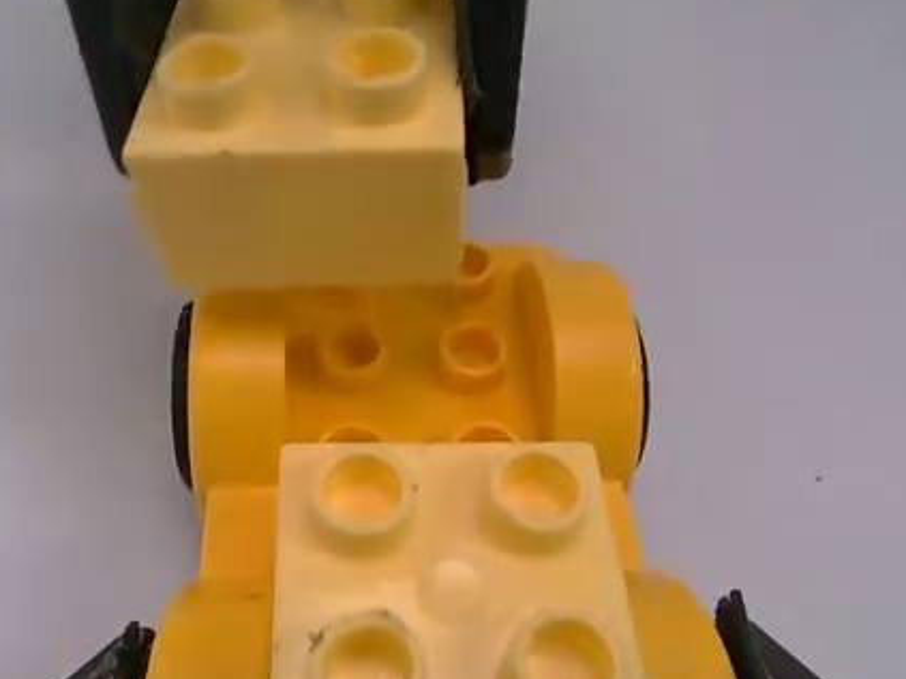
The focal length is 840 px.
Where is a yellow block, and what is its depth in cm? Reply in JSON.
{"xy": [305, 225], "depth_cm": 8.6}
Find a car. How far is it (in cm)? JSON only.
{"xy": [236, 397], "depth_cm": 9.5}
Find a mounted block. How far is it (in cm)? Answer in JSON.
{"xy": [453, 592], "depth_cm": 7.1}
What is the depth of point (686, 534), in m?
0.123
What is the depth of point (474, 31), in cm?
8.4
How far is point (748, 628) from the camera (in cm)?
8.1
